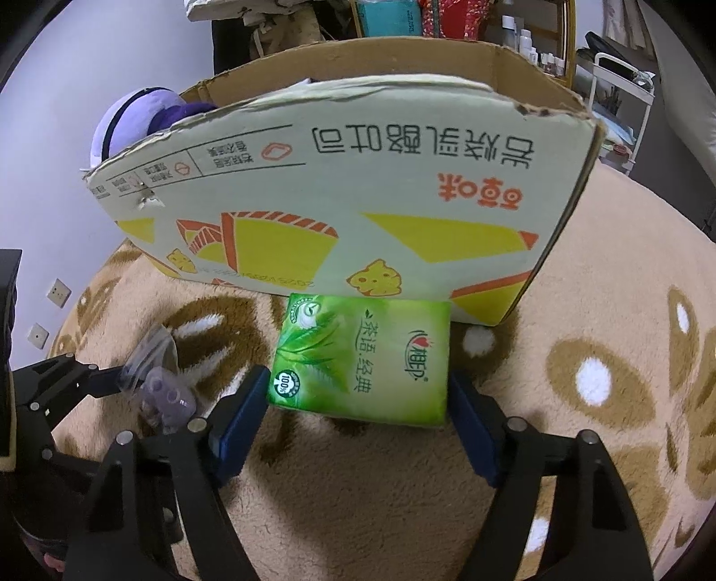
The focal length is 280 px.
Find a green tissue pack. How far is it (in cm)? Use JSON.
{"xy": [364, 358], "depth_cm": 10.5}
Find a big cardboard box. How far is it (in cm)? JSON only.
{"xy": [359, 178], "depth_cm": 7.3}
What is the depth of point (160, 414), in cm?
12.4
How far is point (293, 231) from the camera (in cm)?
10.1
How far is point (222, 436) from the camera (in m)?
0.067
